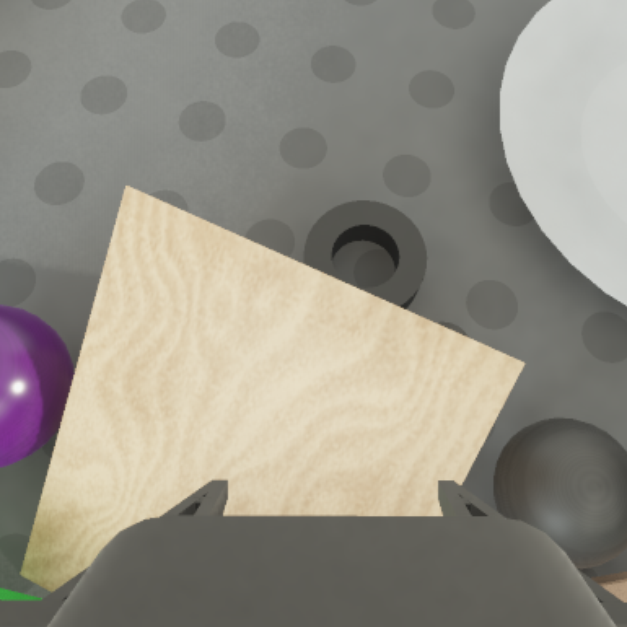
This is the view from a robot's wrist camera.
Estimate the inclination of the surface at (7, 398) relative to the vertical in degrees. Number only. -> 47
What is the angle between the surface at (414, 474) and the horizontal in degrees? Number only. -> 38
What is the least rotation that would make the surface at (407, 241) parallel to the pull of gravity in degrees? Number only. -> 89
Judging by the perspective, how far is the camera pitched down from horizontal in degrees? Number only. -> 73
